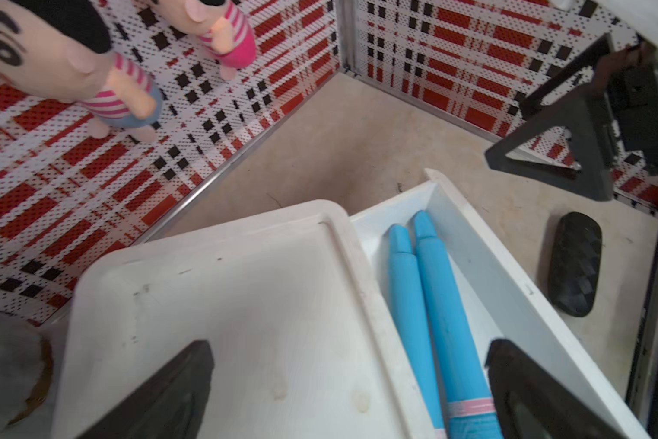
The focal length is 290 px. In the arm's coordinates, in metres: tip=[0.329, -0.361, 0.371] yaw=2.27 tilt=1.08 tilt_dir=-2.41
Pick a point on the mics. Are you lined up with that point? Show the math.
Mics: pixel (440, 315)
Going straight down, the gripper lands at: (358, 381)
Gap right in the picture ≈ 0.074 m
Gap up in the picture ≈ 0.052 m
Picture right, in the arm's axes = (cos(yaw), sin(yaw)) = (cos(2.27), sin(2.27)) = (-0.644, 0.765)
Picture up, in the arm's axes = (-sin(yaw), cos(yaw)) = (-0.765, -0.644)
Move = gap right × picture right + gap up × picture up = 0.074 × (-0.644, 0.765) + 0.052 × (-0.765, -0.644) = (-0.087, 0.023) m
New position = tip + move = (0.329, -0.361) + (-0.087, 0.023) = (0.242, -0.338) m
Distance to move = √((-0.087)² + 0.023²) = 0.090 m
Lined up (within 0.02 m)? 0.090 ≥ 0.02, so no
